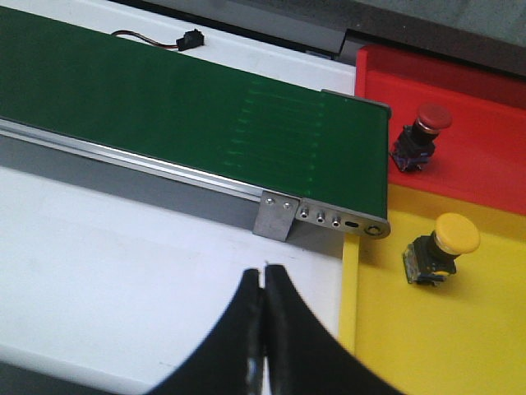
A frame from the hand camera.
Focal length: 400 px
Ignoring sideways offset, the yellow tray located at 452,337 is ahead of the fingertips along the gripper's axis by 0.188 m.
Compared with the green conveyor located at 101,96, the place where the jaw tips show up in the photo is lower.
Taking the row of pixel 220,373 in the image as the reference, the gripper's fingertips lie above it.
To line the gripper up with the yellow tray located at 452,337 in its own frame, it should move 0.167 m right and 0.178 m down.
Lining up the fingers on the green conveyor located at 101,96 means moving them 0.151 m left and 0.018 m up.
